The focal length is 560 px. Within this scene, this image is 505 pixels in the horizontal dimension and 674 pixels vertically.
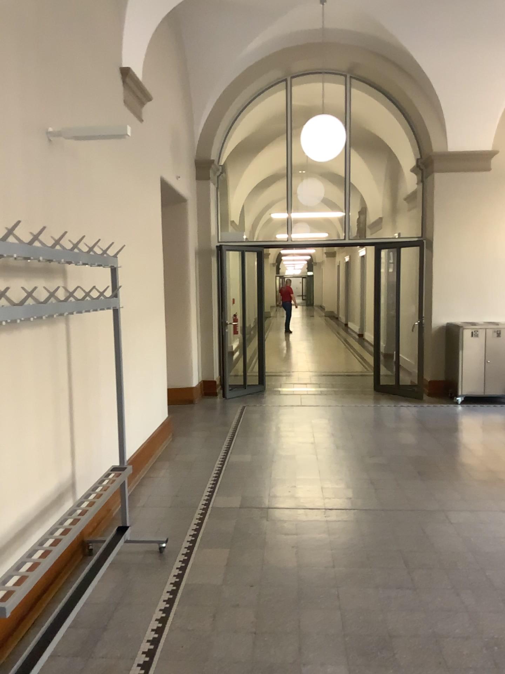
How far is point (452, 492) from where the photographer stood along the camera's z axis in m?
4.07

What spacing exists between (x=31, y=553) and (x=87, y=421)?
1355 mm

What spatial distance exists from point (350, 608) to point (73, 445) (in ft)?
5.70

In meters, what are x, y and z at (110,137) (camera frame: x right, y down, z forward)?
(-0.80, -1.09, 3.15)

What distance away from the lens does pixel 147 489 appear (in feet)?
13.9

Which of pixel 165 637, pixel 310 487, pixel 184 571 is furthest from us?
pixel 310 487

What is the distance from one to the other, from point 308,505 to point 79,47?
331 centimetres

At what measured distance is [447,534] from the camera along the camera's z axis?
342 cm

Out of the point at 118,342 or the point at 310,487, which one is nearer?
the point at 118,342

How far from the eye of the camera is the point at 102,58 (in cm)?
376

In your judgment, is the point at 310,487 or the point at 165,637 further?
the point at 310,487

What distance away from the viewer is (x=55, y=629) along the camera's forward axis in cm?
240

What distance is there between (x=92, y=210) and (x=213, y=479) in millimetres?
2265

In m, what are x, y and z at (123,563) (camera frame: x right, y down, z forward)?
(-0.72, 1.31, 3.12)

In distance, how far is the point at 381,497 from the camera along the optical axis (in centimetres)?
402

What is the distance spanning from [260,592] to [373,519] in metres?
1.13

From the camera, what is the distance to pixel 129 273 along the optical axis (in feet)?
14.7

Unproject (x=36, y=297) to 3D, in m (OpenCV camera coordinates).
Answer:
(-0.98, -0.15, 2.54)

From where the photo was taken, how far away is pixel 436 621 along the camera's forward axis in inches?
101

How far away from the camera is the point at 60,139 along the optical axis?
2.99m

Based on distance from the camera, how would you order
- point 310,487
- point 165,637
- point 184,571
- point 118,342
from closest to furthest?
point 165,637 < point 184,571 < point 118,342 < point 310,487

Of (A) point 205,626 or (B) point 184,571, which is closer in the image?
(A) point 205,626

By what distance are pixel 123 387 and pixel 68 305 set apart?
1889 mm
